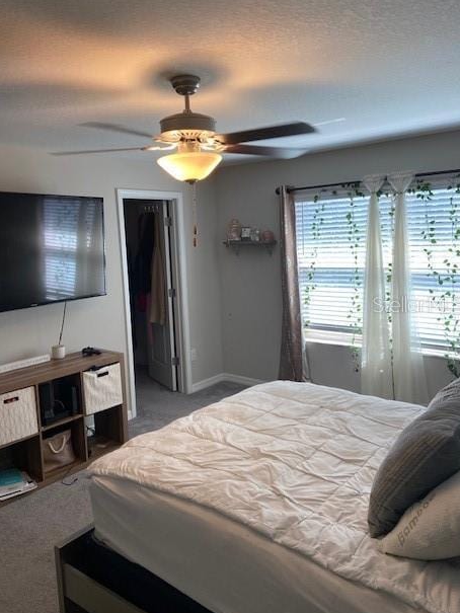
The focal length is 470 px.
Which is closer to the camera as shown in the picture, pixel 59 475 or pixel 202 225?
pixel 59 475

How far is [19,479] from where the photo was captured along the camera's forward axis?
3.21 m

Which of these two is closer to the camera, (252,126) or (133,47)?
(133,47)

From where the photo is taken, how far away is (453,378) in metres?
3.88

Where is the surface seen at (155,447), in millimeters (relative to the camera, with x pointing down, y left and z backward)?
(656, 347, -2211)

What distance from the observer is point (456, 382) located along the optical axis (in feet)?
6.76

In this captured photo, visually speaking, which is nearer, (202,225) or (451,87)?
(451,87)

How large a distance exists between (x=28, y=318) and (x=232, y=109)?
2.15 metres

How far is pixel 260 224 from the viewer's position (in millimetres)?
4882

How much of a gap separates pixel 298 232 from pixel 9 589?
11.7 ft

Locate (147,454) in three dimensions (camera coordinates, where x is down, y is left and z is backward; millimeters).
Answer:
(664, 371, -2129)

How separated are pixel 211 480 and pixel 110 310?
261cm

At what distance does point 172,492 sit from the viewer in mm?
1827

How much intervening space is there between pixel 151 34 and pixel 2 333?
253 centimetres

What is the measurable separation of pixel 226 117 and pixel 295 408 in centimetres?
179

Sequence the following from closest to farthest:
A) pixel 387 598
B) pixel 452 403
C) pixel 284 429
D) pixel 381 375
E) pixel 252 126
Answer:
pixel 387 598
pixel 452 403
pixel 284 429
pixel 252 126
pixel 381 375

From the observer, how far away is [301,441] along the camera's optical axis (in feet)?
7.33

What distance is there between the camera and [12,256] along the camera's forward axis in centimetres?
326

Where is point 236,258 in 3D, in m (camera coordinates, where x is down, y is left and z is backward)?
(-0.52, -0.07, -5.14)

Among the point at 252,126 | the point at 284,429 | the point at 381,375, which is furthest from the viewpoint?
the point at 381,375

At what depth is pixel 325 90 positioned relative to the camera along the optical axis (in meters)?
2.43

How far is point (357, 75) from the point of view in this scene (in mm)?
2212

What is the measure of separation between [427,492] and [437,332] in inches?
106
